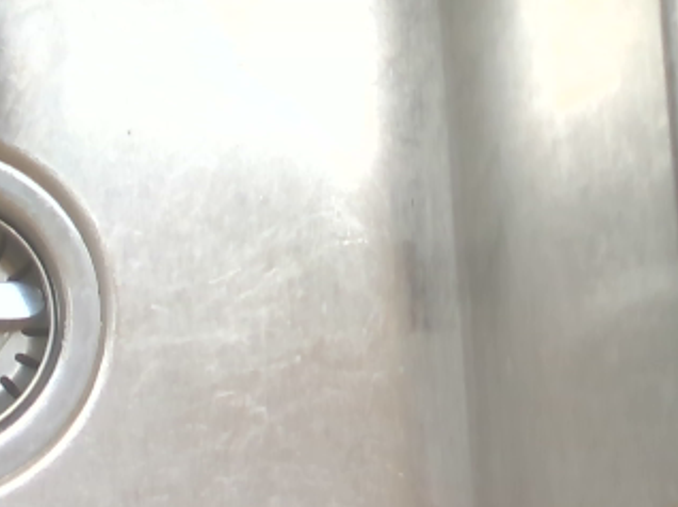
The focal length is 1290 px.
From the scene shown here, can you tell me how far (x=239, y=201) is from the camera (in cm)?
40.4

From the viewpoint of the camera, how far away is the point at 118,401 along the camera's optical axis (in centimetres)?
39.5

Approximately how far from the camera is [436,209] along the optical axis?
0.40 m

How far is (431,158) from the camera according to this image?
40.3 cm

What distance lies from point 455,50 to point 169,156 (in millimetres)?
94

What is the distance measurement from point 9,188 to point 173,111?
0.188ft

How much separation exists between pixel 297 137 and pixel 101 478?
12.2 cm

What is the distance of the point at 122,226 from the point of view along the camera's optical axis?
0.40m

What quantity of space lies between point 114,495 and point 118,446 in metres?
0.01

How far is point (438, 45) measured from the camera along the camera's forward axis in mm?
403

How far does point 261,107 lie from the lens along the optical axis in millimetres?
408

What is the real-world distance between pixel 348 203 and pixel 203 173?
0.153ft

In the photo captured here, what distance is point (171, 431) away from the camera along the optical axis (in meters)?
0.40

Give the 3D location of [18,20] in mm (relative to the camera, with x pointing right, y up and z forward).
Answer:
(-101, 74, 405)

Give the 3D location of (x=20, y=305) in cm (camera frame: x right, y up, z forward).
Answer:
(-10.0, -1.6, 40.1)

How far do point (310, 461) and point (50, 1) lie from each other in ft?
0.55

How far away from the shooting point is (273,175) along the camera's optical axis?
40.5 centimetres

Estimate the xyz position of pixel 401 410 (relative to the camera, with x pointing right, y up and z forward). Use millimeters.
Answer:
(19, -48, 399)
